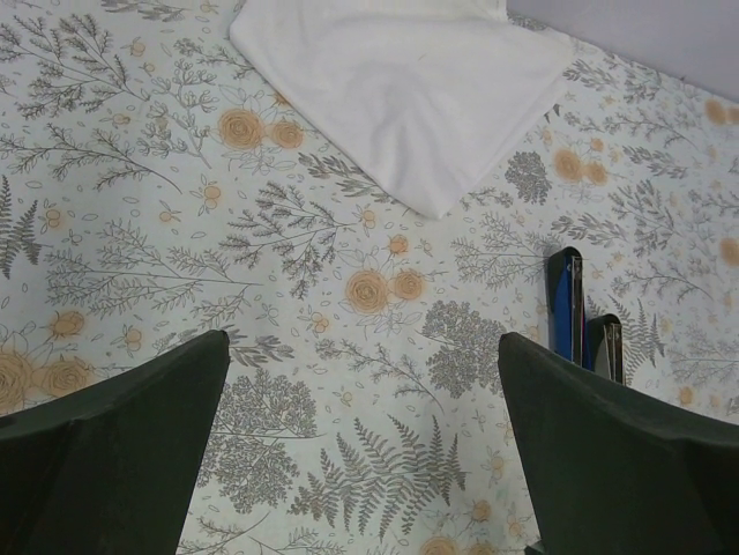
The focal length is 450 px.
Prompt: Going by depth from the camera, is the point at (535, 141) the nearer one relative to the point at (195, 134)?
(a) No (b) Yes
Response: a

Prompt: Depth to the point at (479, 372), please.
(a) 204 millimeters (b) 424 millimeters (c) 1826 millimeters (d) 880 millimeters
Response: b

Prompt: Seen from the camera, which is farther off, the point at (88, 91) or the point at (601, 286)?
(a) the point at (601, 286) (b) the point at (88, 91)
Response: a

